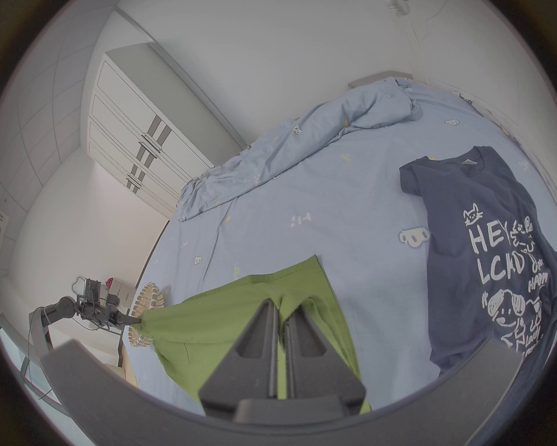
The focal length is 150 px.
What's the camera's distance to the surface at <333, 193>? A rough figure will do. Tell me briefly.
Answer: 33 cm from the camera.
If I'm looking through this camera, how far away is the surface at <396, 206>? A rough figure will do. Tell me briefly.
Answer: 23 cm, roughly.
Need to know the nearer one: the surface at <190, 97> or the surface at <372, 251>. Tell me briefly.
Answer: The surface at <372, 251> is in front.
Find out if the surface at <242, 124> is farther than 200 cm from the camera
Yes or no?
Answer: no
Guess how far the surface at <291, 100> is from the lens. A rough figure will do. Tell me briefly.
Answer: 109 cm from the camera.
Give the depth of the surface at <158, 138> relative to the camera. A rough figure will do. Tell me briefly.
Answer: The depth is 97 cm.
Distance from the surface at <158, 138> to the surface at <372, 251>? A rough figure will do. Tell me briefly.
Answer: Close to 160 cm.
